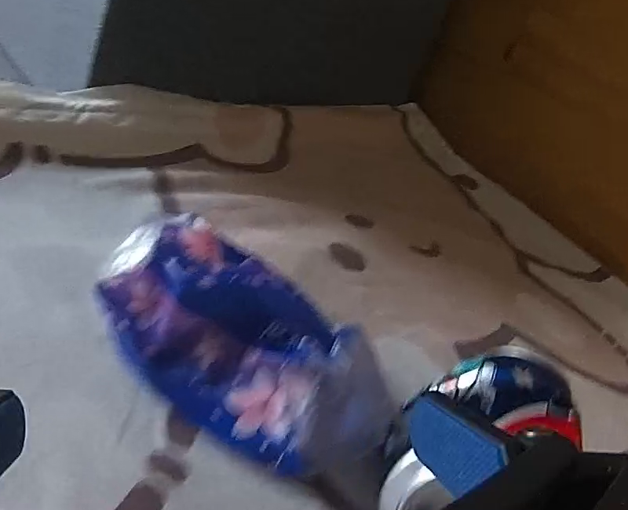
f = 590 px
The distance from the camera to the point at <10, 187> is 10.8 in.
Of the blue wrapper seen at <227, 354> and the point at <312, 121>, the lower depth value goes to the blue wrapper seen at <227, 354>.
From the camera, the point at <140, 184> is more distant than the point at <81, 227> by 2.2 in.
